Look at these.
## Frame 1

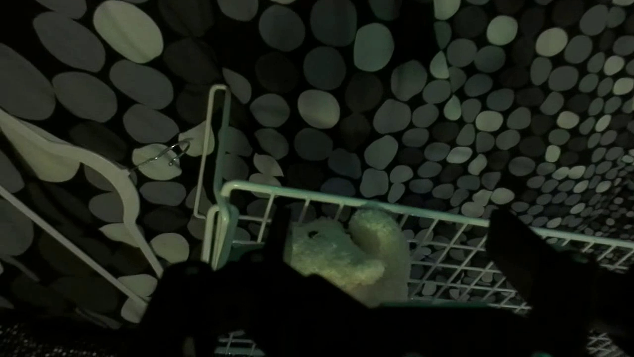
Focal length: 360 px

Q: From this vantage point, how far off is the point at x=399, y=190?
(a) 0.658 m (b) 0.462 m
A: (b)
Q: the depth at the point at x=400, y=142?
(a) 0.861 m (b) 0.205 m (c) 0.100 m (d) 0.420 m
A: (d)
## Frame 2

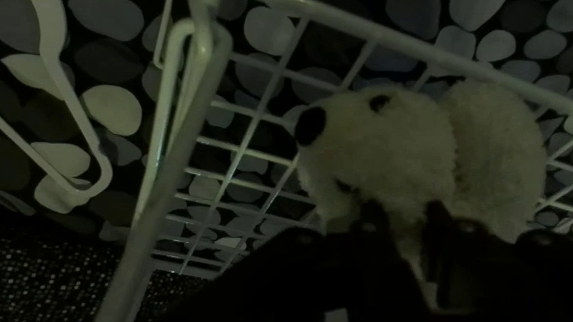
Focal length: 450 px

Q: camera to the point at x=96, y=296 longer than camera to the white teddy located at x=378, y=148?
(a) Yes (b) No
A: (a)
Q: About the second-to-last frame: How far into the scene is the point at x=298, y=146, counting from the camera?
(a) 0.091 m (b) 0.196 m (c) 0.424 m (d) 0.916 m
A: (c)
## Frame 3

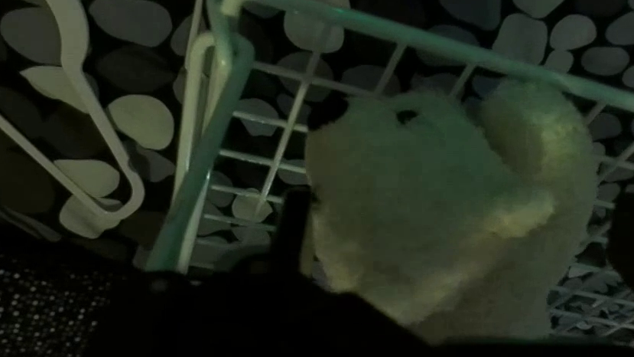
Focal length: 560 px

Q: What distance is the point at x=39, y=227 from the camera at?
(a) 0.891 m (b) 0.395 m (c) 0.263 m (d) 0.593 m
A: (d)
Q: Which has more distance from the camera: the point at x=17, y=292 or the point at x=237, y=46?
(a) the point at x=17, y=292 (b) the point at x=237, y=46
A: (a)
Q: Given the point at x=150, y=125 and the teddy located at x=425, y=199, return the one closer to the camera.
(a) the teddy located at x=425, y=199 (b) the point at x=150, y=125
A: (a)
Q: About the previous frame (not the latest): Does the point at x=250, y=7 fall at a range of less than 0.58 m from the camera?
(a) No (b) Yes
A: (b)
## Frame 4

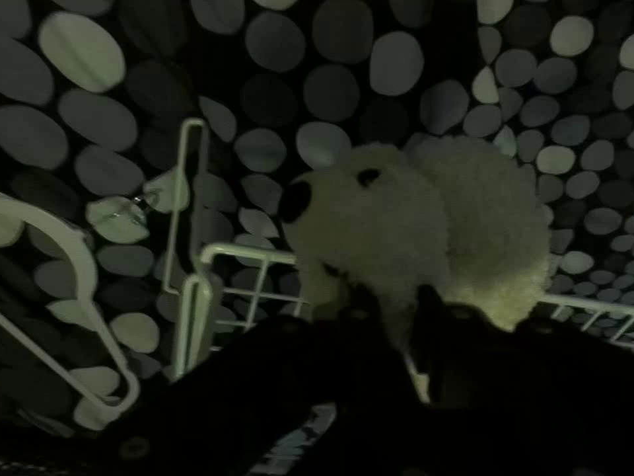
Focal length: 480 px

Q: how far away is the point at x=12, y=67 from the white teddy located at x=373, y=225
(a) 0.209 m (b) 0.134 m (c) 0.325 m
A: (c)
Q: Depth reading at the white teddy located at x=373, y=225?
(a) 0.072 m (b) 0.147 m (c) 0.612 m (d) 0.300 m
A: (b)
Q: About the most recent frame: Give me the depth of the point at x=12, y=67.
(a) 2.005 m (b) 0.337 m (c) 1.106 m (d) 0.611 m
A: (b)
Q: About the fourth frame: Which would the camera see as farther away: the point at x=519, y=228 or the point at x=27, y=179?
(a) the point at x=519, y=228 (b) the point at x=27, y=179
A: (b)
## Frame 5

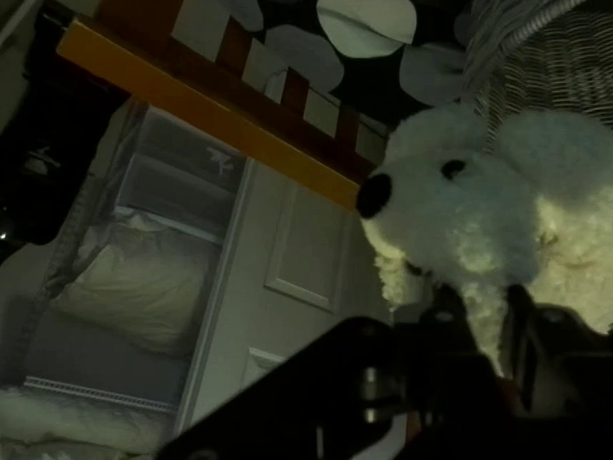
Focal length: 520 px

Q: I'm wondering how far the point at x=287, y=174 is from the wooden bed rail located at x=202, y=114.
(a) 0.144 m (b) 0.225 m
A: (a)
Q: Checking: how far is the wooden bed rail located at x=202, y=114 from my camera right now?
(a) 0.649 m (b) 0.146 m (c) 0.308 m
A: (a)
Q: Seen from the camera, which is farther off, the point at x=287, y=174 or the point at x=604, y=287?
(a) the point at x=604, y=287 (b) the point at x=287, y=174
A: (b)
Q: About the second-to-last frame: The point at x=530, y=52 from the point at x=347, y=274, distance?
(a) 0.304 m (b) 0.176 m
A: (a)
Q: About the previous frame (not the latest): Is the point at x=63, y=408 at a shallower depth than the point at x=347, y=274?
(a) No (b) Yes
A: (a)
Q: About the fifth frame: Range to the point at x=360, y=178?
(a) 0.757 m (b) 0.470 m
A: (a)
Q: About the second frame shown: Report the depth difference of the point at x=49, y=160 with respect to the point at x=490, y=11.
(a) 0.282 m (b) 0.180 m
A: (b)
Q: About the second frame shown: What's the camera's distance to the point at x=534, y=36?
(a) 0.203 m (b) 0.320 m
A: (b)
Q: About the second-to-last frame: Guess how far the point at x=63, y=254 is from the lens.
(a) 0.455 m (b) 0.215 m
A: (a)
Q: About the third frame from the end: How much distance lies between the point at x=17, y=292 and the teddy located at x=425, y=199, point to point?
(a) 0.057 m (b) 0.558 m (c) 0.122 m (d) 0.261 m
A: (b)
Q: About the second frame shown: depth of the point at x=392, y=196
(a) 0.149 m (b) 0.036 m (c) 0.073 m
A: (a)
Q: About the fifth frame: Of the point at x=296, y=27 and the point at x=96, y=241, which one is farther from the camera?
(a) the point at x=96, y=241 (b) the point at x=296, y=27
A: (a)
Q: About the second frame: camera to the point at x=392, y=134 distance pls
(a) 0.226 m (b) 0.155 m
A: (b)
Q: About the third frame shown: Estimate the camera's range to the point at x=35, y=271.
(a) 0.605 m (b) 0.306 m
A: (a)
